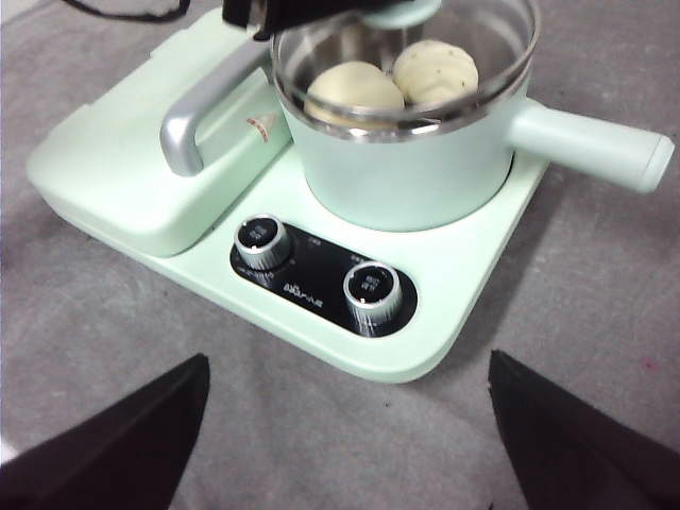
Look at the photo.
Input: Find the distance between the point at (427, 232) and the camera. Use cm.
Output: roughly 31.5 cm
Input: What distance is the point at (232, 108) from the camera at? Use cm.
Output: roughly 35.0 cm
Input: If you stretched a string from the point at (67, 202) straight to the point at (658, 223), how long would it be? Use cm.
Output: roughly 43.2 cm
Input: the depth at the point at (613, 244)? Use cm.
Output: roughly 35.1 cm
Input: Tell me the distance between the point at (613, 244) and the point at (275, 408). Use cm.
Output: roughly 26.7 cm
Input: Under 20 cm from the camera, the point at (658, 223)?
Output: no
